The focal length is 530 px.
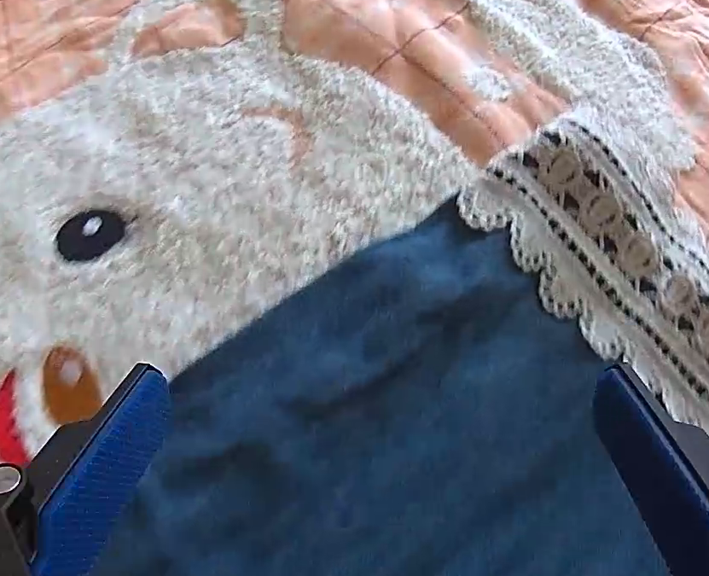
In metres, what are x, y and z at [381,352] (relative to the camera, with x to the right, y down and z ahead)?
(0.007, 0.017, 0.140)

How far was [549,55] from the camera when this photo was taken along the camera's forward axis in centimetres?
21.2

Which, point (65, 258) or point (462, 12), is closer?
point (65, 258)

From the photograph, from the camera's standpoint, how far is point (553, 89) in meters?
0.204

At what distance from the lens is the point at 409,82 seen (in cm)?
20.3

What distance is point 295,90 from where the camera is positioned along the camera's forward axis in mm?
209

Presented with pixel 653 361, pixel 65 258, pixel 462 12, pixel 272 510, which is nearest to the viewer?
pixel 272 510

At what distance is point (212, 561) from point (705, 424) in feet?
0.492

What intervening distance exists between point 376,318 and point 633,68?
190 millimetres

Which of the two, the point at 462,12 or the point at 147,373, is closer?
the point at 147,373

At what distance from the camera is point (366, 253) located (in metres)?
0.154

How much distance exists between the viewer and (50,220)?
0.607 ft

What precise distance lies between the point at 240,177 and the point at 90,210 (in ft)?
0.206

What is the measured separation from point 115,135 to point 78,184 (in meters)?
0.028

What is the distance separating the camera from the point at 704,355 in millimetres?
143

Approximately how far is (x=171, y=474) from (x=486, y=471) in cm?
8.4

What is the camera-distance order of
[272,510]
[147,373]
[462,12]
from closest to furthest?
[147,373] → [272,510] → [462,12]

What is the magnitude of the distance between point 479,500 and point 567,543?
0.031m

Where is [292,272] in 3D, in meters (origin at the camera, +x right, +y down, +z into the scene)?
(-0.020, -0.005, 0.169)

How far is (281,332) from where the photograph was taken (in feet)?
0.469

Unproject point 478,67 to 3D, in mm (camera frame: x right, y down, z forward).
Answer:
(53, -93, 207)

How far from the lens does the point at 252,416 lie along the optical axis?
133 mm

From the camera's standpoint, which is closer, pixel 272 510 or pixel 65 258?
pixel 272 510
